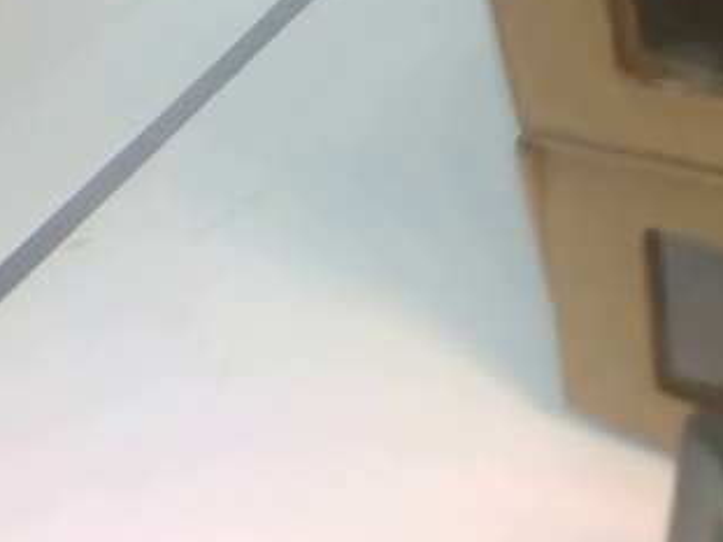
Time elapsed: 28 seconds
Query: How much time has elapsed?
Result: 28 seconds have elapsed.
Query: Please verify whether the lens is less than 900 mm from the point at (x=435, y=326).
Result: yes
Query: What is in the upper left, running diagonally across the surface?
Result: A straight grey line or strip
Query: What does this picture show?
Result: It shows a pale, smooth surface crossed by a grey diagonal line, with a tan boxy object with dark-edged openings on the right.
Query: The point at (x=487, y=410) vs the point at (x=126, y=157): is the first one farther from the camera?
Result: no
